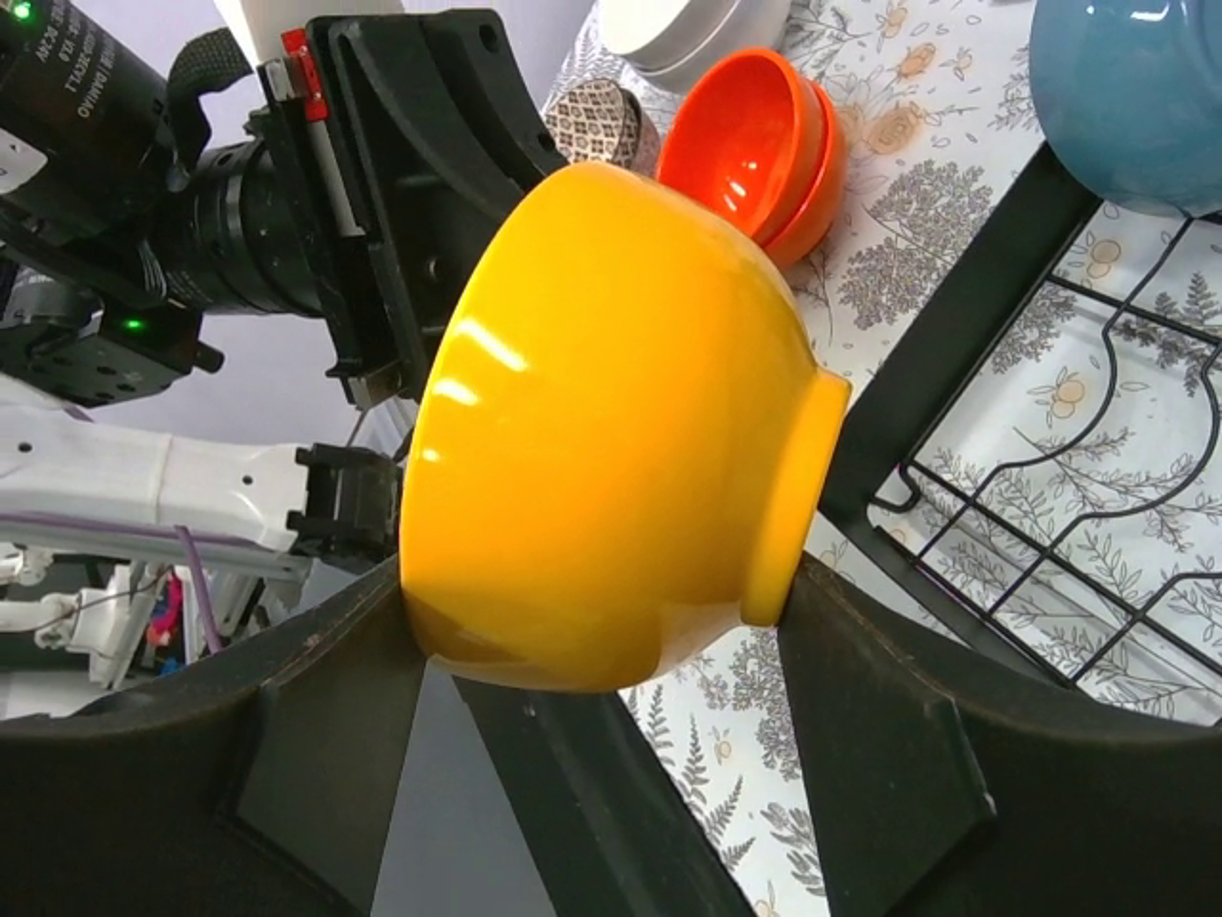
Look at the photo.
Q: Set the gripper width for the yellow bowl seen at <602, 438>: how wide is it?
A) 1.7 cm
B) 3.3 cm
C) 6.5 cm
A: C
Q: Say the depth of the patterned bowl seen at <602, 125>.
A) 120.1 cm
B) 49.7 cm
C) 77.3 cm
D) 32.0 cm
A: B
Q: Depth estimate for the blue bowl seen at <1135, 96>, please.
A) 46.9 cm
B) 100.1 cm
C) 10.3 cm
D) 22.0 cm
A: D
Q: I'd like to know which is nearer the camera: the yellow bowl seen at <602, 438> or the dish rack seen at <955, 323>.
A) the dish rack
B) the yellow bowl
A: B
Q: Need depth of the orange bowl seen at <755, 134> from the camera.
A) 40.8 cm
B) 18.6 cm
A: A
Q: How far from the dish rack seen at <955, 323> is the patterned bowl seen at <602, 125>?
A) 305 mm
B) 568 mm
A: A
